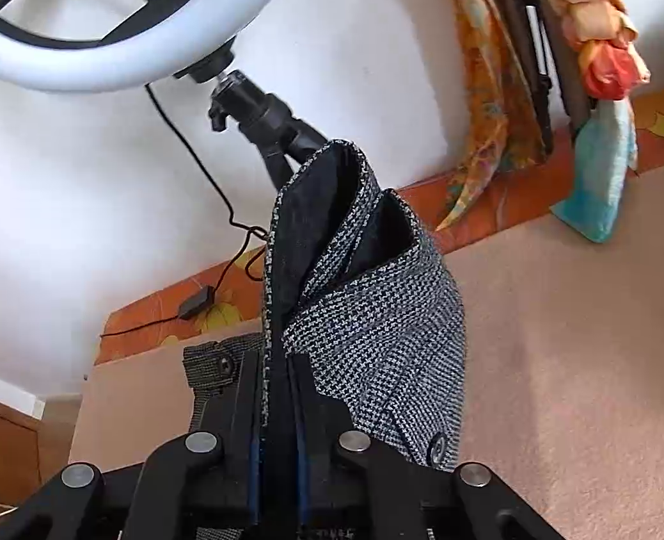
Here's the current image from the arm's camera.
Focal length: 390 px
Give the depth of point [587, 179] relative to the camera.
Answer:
Approx. 8.6 in.
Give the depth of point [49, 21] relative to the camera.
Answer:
Approx. 7.9 in.
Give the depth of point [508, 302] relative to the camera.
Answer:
Approx. 10.3 in.
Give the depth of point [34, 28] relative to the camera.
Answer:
Approx. 7.9 in.
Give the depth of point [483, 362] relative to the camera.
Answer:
Approx. 9.9 in.
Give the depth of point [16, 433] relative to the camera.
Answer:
Approx. 46.1 in.
